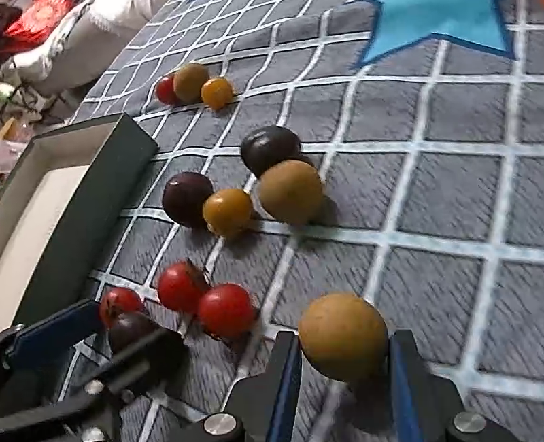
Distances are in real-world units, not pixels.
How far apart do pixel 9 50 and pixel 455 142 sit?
300.5cm

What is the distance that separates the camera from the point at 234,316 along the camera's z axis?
0.495 ft

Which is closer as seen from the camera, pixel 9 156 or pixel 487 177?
pixel 487 177

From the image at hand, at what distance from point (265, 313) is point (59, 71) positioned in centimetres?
247.3

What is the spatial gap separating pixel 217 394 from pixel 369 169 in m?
0.109

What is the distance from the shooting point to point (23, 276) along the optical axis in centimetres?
30.0

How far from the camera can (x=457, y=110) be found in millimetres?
159

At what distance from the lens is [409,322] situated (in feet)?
0.412

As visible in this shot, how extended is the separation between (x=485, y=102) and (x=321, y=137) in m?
0.078

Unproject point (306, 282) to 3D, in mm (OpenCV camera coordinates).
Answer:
(13, 23, 156)

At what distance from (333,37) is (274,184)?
12.6 centimetres

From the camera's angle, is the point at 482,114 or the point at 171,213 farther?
the point at 171,213

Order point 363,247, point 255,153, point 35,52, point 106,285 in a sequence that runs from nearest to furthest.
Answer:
point 363,247, point 255,153, point 106,285, point 35,52

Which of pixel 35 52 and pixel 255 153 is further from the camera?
pixel 35 52

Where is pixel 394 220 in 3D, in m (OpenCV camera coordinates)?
(0.045, 0.000, 0.148)

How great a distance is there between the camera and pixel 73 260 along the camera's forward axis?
23.6cm

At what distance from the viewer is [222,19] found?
1.165 ft

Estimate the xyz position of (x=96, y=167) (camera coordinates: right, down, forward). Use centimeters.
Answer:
(-11.0, -3.3, 24.4)

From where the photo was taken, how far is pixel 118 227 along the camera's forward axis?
0.826 feet

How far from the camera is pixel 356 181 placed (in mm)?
168

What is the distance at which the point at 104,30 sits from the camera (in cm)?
156.4

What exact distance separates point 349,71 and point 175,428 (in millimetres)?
190

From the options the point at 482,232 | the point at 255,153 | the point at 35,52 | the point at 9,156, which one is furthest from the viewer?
the point at 35,52
